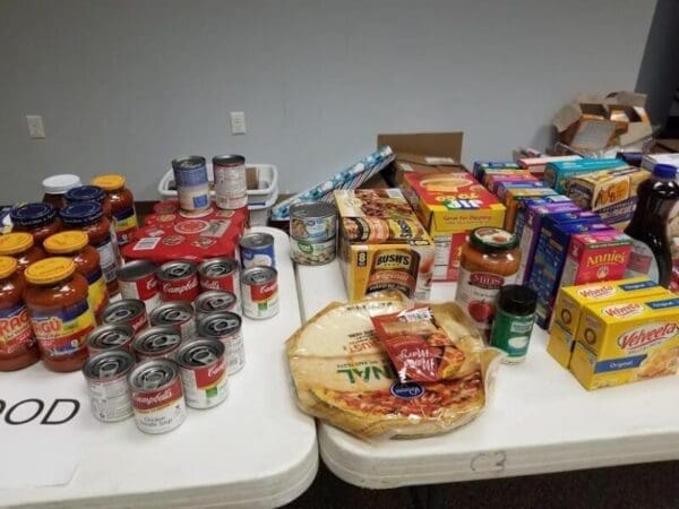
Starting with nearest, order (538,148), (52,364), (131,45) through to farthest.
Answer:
(52,364) < (131,45) < (538,148)

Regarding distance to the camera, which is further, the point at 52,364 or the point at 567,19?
the point at 567,19

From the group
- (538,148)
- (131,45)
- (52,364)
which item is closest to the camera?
(52,364)

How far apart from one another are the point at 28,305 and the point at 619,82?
3.05m

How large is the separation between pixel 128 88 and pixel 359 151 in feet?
4.08

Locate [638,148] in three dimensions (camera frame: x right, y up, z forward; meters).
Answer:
(1.44, 0.51, 2.43)

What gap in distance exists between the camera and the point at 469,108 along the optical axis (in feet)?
9.11

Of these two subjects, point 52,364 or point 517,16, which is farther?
point 517,16

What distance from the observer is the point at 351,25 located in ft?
8.23

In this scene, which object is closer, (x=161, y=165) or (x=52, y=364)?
(x=52, y=364)

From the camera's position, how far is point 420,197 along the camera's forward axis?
3.93ft

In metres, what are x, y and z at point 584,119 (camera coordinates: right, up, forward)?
(1.21, 0.67, 2.50)

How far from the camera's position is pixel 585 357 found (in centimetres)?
87

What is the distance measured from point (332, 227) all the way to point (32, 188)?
229 cm

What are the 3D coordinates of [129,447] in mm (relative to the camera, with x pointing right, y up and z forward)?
(-313, -287, 750)

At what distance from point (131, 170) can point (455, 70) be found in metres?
1.83

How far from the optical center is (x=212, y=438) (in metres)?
0.77

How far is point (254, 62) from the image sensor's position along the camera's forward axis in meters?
2.55

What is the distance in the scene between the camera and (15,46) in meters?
2.43

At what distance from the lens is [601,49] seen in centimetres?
271

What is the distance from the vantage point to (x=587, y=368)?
0.87m

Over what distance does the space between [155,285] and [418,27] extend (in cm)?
211

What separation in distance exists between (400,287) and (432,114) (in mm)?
1925
